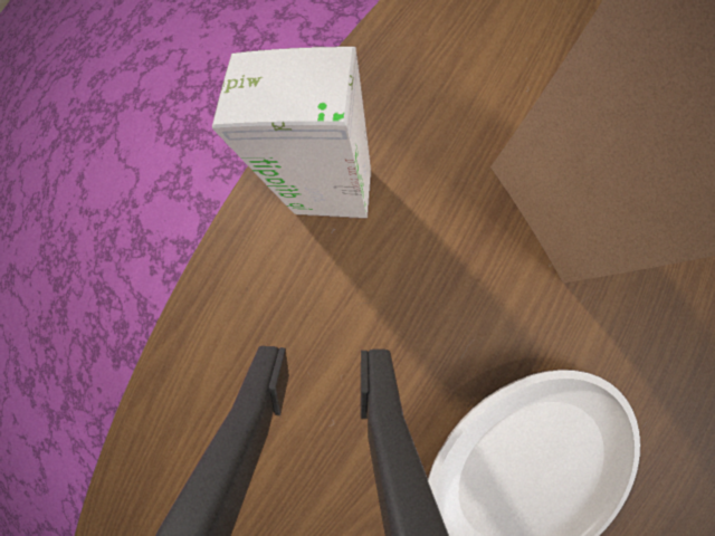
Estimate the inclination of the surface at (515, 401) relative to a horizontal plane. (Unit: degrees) 22 degrees.
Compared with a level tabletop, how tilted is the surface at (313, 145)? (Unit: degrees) 90 degrees.
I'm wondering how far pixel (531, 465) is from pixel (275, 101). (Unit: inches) 8 inches.
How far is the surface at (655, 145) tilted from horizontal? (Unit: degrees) 90 degrees.
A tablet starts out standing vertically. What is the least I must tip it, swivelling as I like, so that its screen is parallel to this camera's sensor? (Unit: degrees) 82 degrees.
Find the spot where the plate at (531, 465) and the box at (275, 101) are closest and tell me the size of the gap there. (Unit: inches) 4 inches.
